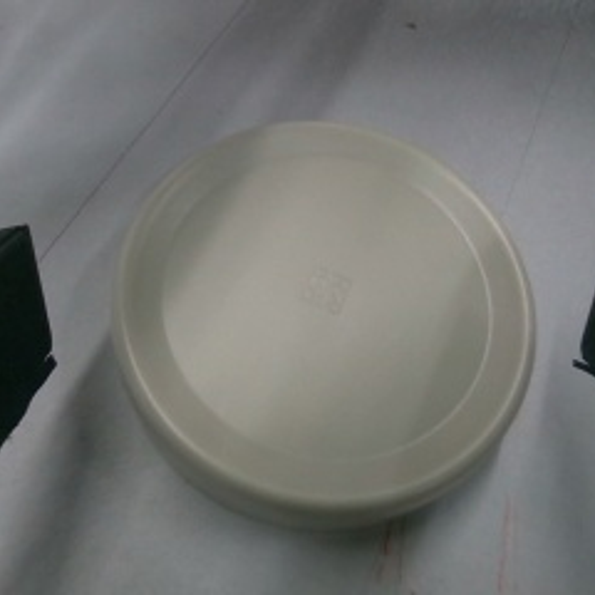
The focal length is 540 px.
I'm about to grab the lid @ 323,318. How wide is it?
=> 8.0 centimeters
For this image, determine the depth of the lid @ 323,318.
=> 10.4 centimeters
